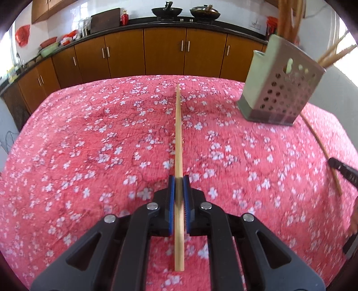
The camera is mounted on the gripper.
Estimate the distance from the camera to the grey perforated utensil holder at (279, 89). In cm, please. 14.8 centimeters
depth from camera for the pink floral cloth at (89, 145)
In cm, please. 14.9 centimeters
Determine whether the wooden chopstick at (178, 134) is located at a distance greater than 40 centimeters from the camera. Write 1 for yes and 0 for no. 0
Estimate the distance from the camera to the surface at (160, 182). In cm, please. 12.8 centimeters
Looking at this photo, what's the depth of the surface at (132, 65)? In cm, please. 111.9 centimeters
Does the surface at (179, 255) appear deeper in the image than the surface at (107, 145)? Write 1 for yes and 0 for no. 0
